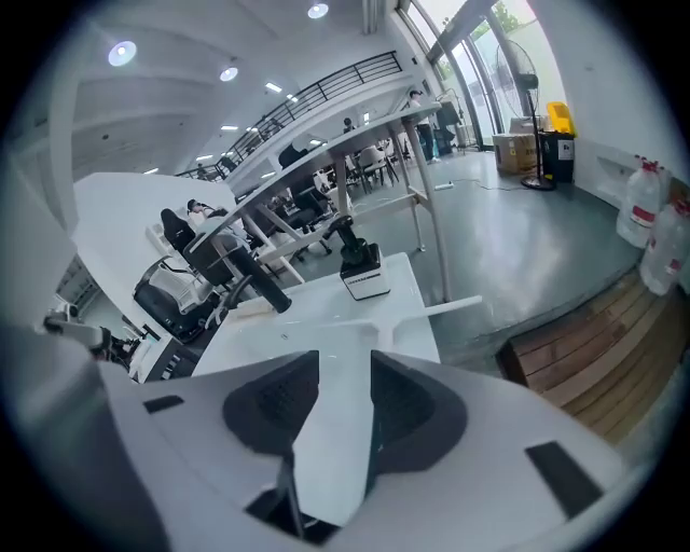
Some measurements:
Seen from the camera, the spot at pixel x=389, y=169 lies at a depth of 2.68 m.
Of the spot at pixel x=366, y=153 and the spot at pixel x=261, y=315, the more remote from the camera is the spot at pixel x=366, y=153.
distance from the spot at pixel x=366, y=153 to the spot at pixel x=274, y=339 is roughly 2.91 m
Between the spot at pixel x=452, y=181 and the spot at pixel x=360, y=311, the greater distance from the camera belongs to the spot at pixel x=452, y=181.
